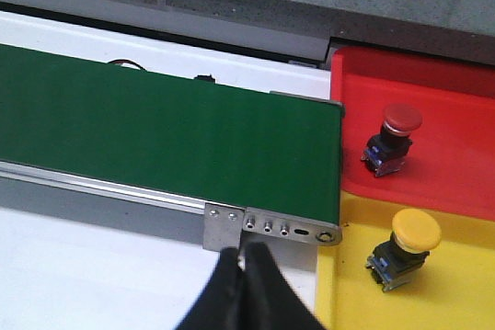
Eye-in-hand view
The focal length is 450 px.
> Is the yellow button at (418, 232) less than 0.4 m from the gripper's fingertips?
Yep.
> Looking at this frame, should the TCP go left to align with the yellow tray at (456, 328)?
Nope.
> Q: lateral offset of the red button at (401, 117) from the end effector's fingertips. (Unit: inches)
For the red button at (401, 117): 6 in right.
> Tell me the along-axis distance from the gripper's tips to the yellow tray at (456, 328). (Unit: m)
Approx. 0.21 m.
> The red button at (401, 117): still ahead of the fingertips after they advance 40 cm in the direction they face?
Nope.
